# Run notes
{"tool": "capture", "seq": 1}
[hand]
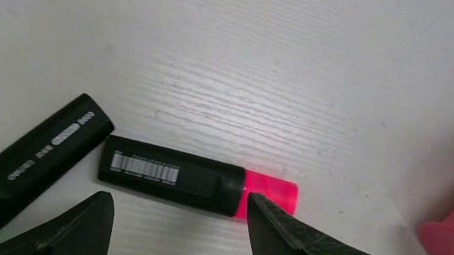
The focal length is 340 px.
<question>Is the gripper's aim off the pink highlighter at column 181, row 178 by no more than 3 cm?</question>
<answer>Yes.</answer>
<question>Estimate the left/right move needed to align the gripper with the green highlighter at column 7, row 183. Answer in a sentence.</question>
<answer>The left-right offset of the green highlighter at column 7, row 183 with respect to the end effector is 7.7 cm to the left.</answer>
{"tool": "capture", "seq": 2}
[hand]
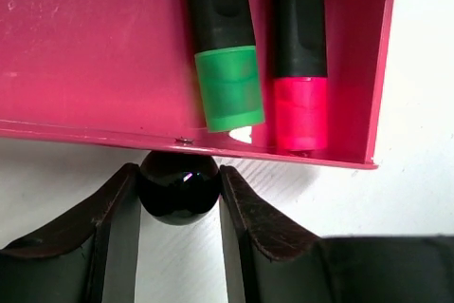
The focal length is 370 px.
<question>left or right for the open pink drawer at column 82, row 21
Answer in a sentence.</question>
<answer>Aligning the TCP with the open pink drawer at column 82, row 21 requires a shift to the left.</answer>
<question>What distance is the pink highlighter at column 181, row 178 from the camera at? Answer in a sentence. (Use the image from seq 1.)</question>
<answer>Relative to the camera, the pink highlighter at column 181, row 178 sits at a depth of 17.1 cm.</answer>
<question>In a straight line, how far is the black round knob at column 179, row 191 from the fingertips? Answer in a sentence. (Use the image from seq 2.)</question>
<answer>From the end effector fingertips to the black round knob at column 179, row 191 it is 2.4 cm.</answer>
